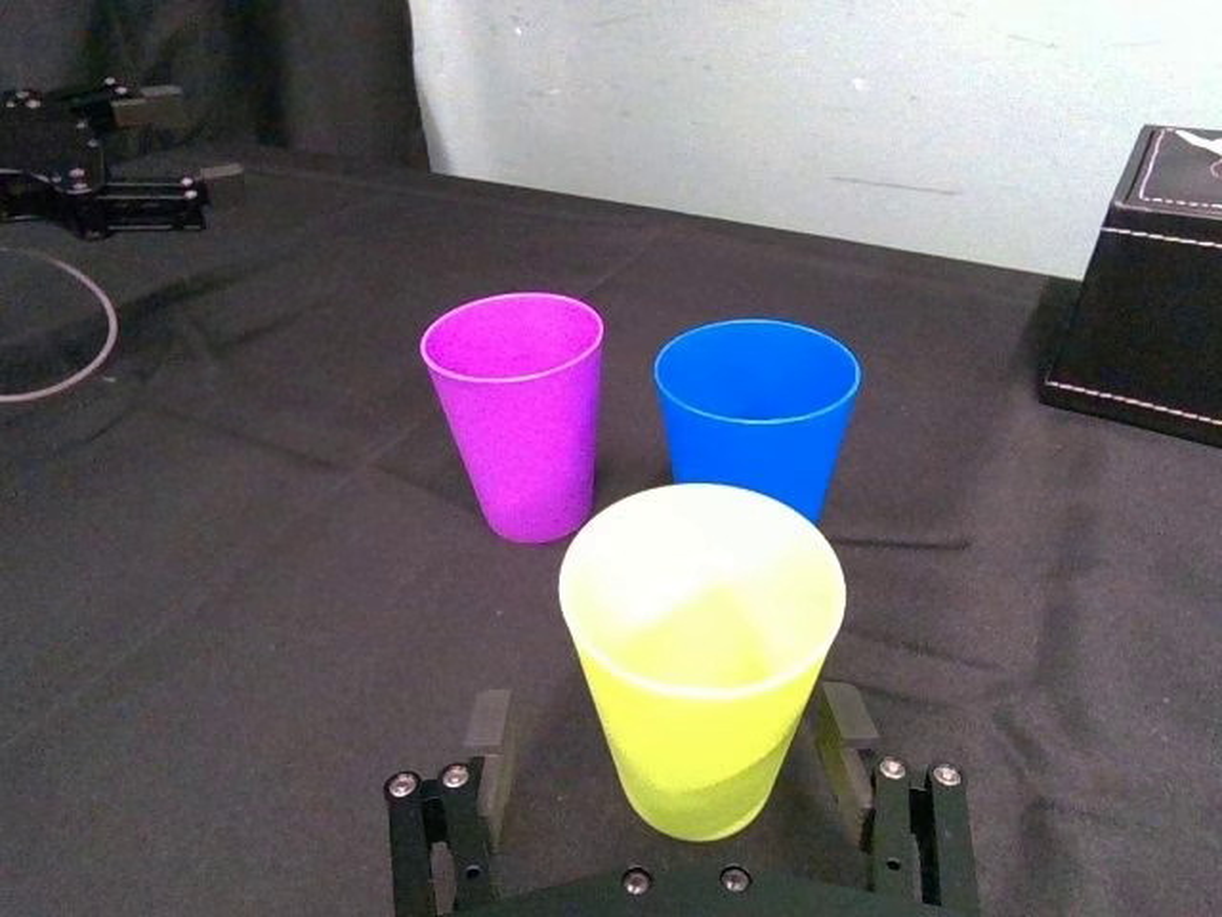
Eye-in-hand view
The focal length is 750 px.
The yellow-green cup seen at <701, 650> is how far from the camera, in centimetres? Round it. ~21 cm
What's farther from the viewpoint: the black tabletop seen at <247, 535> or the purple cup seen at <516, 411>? the black tabletop
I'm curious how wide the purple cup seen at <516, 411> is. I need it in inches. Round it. ~2 in
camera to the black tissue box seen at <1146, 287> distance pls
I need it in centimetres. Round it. ~30 cm
